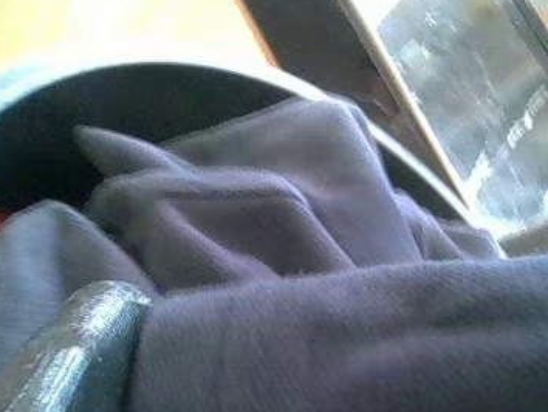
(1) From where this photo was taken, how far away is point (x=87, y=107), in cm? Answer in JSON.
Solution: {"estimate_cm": 22.0}
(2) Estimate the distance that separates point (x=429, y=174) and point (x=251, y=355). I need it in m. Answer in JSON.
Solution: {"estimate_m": 0.227}
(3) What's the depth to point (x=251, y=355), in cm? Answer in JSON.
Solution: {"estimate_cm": 7.3}
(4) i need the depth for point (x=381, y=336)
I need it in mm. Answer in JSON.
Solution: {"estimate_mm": 70}
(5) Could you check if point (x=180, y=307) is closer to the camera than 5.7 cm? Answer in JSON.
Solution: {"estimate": false}
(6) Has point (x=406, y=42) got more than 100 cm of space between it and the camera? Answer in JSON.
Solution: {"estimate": false}
